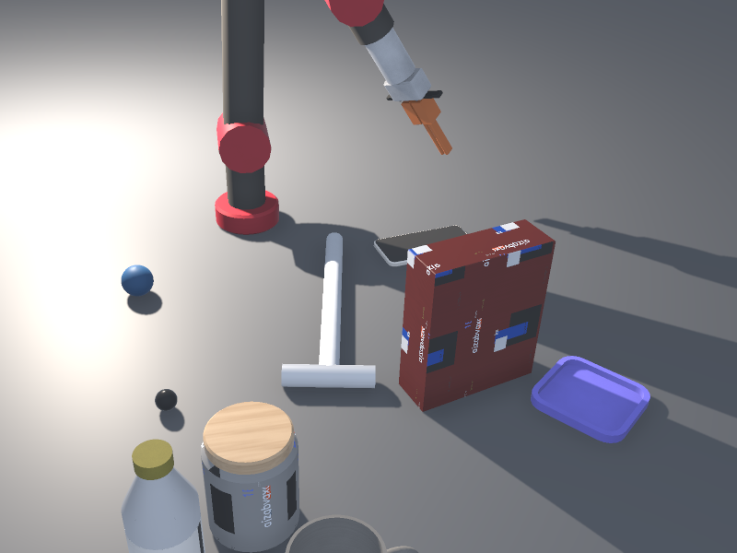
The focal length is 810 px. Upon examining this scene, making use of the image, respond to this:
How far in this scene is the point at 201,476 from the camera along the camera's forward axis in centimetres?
83.7

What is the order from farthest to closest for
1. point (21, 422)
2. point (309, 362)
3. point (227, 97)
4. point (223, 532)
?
point (227, 97) → point (309, 362) → point (21, 422) → point (223, 532)

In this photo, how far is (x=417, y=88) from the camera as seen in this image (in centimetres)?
118.4

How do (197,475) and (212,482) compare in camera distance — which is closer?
(212,482)

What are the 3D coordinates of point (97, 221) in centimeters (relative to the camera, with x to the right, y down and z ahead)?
(-42.7, -8.6, 127.0)

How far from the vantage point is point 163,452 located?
0.614 meters

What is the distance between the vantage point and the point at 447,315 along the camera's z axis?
86.5 cm

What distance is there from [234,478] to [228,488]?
0.014m

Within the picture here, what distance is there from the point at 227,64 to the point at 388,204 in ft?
1.196

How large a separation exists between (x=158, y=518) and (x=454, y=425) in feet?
1.290

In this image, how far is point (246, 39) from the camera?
1104mm

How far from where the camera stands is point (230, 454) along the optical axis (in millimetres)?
704

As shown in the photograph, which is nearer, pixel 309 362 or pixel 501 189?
pixel 309 362

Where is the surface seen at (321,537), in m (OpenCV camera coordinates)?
(-0.041, 0.223, 0.689)

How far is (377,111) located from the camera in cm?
169.5

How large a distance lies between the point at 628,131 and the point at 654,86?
0.306 meters

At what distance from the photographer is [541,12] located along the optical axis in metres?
2.384

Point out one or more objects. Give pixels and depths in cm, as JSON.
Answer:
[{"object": "hammer", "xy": [330, 336], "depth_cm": 100.1}, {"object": "ball", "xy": [166, 400], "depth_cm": 90.2}, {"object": "box", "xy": [473, 311], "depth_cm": 88.3}]
